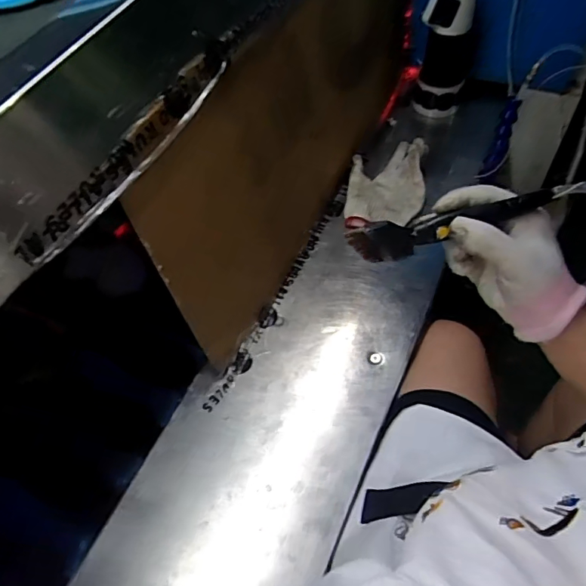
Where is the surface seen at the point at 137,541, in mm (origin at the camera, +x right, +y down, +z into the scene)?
(-167, 266, 528)

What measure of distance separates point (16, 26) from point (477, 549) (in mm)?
428

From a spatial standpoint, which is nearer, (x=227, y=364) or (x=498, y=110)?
(x=227, y=364)

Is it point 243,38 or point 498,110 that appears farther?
point 498,110

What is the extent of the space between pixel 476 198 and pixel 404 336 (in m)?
0.32

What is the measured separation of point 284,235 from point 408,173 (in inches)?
9.03

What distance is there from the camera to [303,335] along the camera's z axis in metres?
0.66

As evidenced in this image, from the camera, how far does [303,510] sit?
21.09 inches

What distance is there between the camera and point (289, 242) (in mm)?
717

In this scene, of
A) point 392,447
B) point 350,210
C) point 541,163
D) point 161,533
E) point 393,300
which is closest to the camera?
point 392,447

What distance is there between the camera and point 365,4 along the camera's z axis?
0.74 meters

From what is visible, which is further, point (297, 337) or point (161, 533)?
point (297, 337)

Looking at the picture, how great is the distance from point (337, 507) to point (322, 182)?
0.44m

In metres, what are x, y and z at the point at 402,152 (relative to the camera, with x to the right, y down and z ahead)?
(0.177, -0.229, 0.802)

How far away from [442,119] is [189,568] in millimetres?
797

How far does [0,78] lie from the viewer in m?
0.29

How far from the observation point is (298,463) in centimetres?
56.4

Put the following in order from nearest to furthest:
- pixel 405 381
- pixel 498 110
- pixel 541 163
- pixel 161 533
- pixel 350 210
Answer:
1. pixel 161 533
2. pixel 405 381
3. pixel 350 210
4. pixel 498 110
5. pixel 541 163

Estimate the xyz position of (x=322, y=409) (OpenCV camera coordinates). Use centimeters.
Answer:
(3.5, 14.0, 59.5)

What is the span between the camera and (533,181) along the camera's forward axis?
1.06m

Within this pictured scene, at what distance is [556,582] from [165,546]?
1.437 ft

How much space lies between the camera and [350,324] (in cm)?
65.8

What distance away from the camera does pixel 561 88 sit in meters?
0.86
